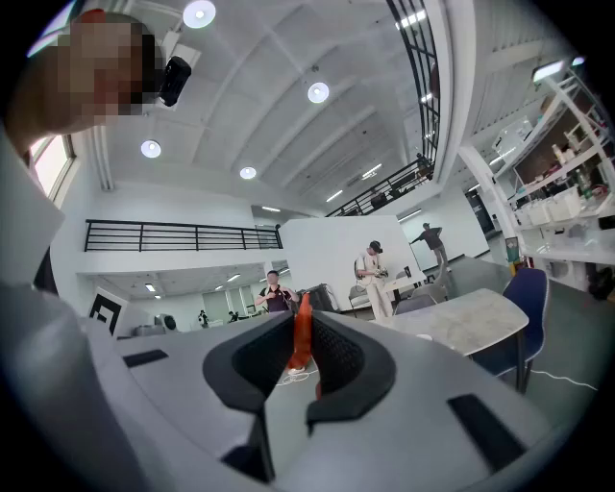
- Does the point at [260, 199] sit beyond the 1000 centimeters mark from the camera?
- no
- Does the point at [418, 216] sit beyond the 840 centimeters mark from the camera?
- no
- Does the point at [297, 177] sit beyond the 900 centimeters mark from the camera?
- no
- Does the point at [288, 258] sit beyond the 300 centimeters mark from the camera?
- yes
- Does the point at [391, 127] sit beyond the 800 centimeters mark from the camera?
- no
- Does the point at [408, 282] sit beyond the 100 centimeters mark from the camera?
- yes
